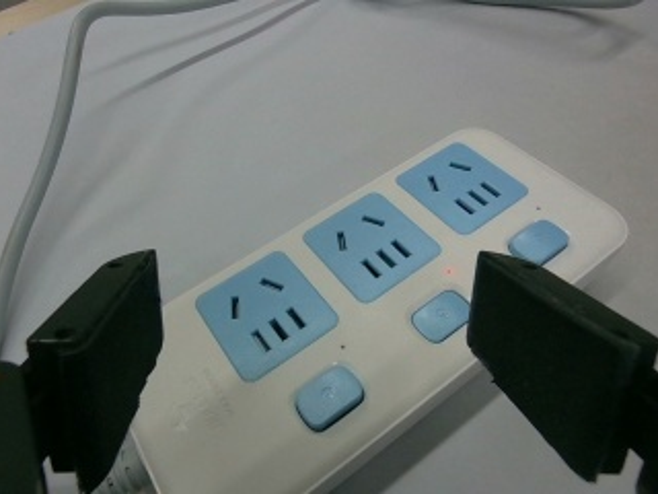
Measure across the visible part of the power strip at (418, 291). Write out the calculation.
Physical span ≈ 16.5 cm
Edge pixels: (144, 461), (581, 190)
Apparent span = √((581 - 144)² + (461 - 190)²) = 514 px
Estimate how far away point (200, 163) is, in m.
0.223
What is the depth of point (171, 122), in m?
0.244
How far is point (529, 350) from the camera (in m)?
0.078
